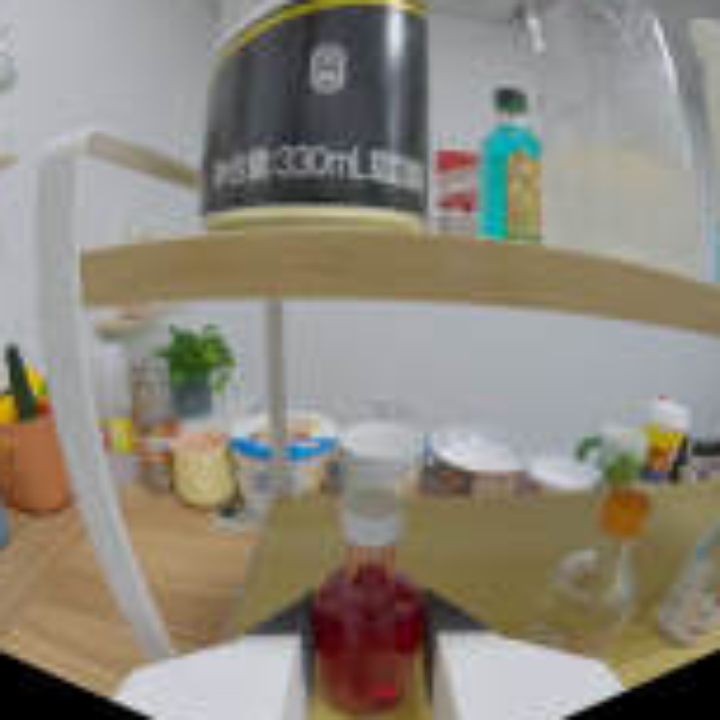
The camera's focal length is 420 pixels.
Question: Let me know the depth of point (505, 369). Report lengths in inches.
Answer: 77 in.

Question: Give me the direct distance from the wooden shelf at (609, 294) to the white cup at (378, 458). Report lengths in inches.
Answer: 17 in.

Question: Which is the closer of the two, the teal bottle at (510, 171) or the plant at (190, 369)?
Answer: The teal bottle.

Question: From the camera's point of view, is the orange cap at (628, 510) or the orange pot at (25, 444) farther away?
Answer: The orange pot.

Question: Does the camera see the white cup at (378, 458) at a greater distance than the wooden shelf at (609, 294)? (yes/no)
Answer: Yes.

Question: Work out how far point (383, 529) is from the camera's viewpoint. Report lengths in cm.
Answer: 9 cm.

